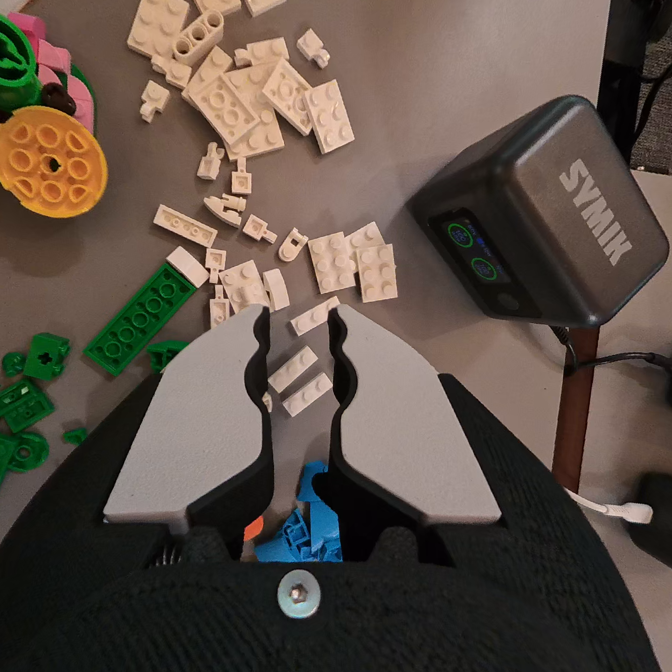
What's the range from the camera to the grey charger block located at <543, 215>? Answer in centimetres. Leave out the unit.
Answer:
13.0
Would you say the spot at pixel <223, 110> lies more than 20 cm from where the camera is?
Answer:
No.
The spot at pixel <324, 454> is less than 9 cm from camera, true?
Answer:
No.
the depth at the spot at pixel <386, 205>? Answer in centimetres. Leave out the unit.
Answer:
17.6
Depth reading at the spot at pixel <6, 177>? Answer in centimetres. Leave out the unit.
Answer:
10.9
